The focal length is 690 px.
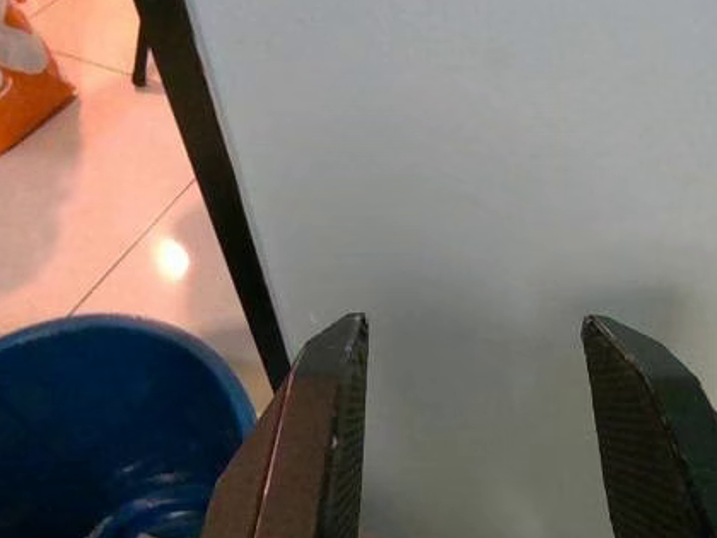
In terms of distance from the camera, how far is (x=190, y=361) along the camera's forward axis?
0.550 metres

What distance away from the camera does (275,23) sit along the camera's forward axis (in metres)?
0.230

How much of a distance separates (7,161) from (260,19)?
1.024m

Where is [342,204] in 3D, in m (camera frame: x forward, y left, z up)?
(0.289, 0.006, 0.027)

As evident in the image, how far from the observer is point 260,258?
14.12 inches

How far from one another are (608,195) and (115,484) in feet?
2.089

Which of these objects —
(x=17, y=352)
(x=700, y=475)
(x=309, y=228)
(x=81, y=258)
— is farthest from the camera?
(x=81, y=258)

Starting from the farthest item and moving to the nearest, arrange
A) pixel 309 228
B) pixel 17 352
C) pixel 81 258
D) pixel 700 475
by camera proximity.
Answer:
1. pixel 81 258
2. pixel 17 352
3. pixel 309 228
4. pixel 700 475

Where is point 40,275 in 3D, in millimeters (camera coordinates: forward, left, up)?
(981, 429, -9)

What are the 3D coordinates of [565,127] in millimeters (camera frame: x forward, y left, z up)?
(205, -63, 43)

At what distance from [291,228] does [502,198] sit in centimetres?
11.6

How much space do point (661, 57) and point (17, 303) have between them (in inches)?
37.32

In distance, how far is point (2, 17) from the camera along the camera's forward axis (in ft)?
3.413

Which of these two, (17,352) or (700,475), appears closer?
(700,475)

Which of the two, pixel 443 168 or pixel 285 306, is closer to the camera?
pixel 443 168

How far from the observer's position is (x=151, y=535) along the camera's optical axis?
0.723 metres

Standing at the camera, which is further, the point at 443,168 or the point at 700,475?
the point at 443,168

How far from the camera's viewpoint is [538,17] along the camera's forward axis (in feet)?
0.602

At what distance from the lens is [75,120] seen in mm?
1167

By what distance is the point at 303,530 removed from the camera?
0.070m

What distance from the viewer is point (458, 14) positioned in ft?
0.639

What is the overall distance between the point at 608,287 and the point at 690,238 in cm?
4.1

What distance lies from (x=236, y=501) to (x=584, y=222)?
0.597 ft
